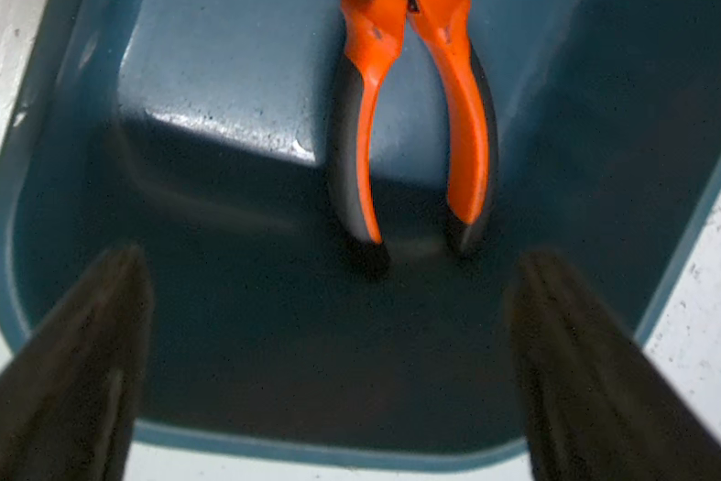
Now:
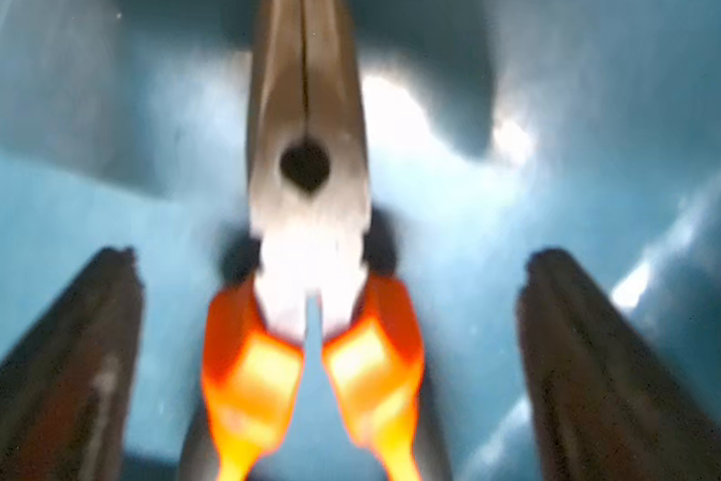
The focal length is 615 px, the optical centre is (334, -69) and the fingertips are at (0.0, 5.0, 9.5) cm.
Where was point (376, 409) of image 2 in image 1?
[448, 21]
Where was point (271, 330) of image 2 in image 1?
out of view
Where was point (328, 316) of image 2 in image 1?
out of view
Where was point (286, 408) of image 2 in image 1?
[400, 25]
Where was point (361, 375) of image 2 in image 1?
[438, 0]
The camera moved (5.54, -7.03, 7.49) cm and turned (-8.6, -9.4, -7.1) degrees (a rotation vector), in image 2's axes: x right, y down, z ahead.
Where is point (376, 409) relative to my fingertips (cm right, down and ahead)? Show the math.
Same point in image 1: (448, 21)
Lens distortion: small
With the camera's turn undone = (448, 21) rotated by (8.6, 9.4, 7.1) degrees = (548, -50)
Parallax in y = -50 - 409 = -459 px
Pixels from centre = -50 - (-69) = 19 px
Depth = (focal length * move down - pixels from centre * move ahead) / parallax = (615 * (-7.03) - 19 * 7.49) / (-459) = (-4323.45 - 142.31) / (-459) = -4465.76 / (-459) = 9.7 cm
Right of the camera ≈ 0.7 cm
Down from the camera ≈ 7.1 cm
From the fingertips = (right, down, depth) - fingertips = (0.7, 7.1, 9.7) - (0.0, 5.0, 9.5) = (0.7, 2.1, 0.2) cm
Would the fingertips close on that exact spot? no
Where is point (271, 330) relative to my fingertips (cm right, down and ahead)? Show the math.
Same point in image 1: out of view, so can't triangulate
Depth by eye ≈ 10.0 cm
Right of the camera ≈ -1.0 cm
Down from the camera ≈ 6.1 cm
From the fingertips = (right, down, depth) - fingertips = (-1.0, 6.1, 10.0) - (0.0, 5.0, 9.5) = (-1.0, 1.1, 0.5) cm
Would the fingertips close on that exact spot? maybe
